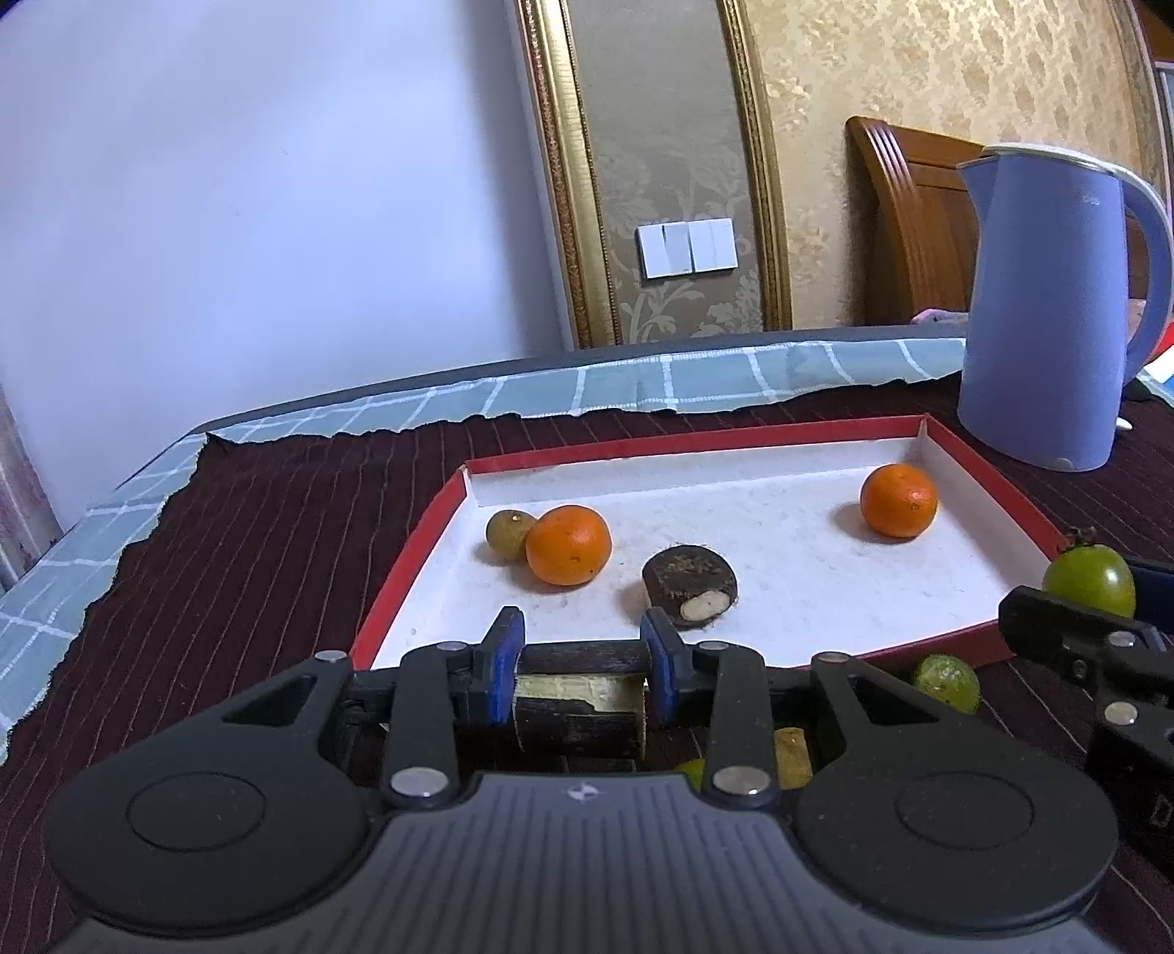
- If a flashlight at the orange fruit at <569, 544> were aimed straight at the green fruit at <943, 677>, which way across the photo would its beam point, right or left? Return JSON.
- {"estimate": "right"}
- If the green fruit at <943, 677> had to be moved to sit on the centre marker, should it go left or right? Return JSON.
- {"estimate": "left"}
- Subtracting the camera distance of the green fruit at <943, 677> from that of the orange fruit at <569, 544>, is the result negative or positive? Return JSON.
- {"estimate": "positive"}
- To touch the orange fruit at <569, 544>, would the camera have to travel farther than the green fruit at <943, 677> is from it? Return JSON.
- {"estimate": "yes"}
